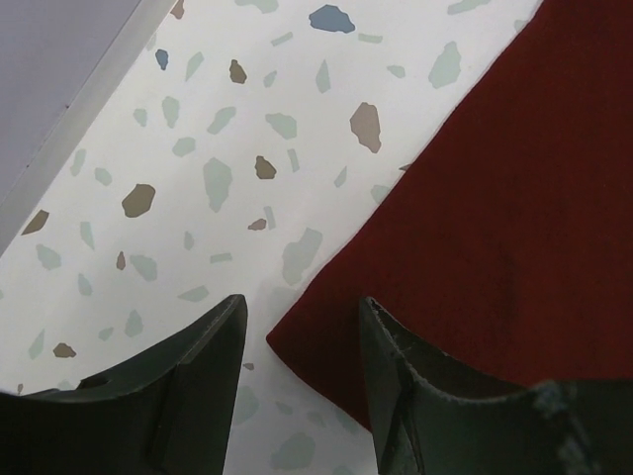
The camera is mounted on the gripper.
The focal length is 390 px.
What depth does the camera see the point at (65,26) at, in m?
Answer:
0.191 m from the camera.
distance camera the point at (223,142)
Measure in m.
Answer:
About 0.180 m.
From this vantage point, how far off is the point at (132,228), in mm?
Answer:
Close to 185 mm.
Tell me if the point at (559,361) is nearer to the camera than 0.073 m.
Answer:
no
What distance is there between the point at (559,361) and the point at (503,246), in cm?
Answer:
Looks like 4.9 cm.
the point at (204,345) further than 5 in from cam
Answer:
no
